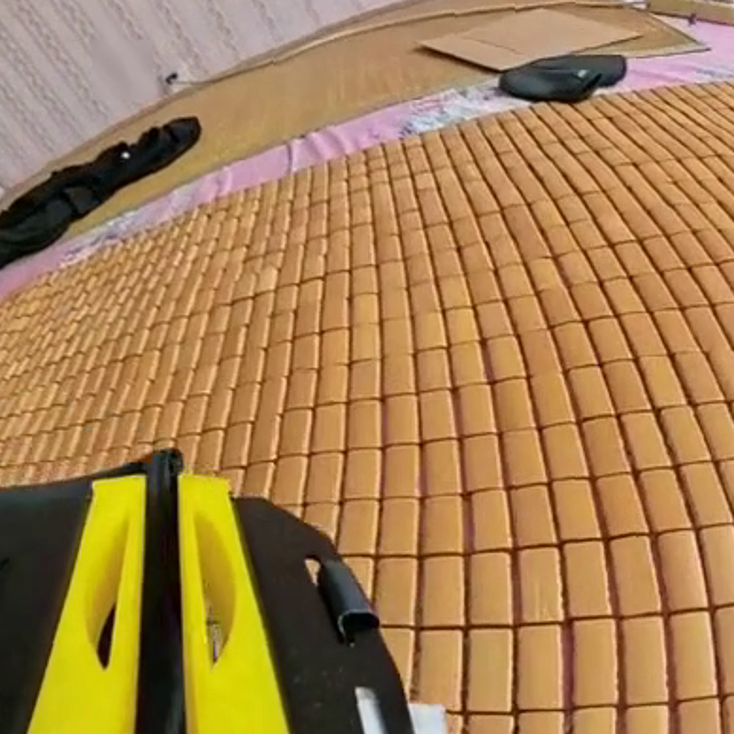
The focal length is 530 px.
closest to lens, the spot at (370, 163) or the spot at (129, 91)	the spot at (370, 163)
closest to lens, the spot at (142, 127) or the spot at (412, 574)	the spot at (412, 574)
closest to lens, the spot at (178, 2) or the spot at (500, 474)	the spot at (500, 474)
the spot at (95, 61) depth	1.43m
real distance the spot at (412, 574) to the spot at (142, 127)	1.45m
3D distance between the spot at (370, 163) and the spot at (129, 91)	1.32m
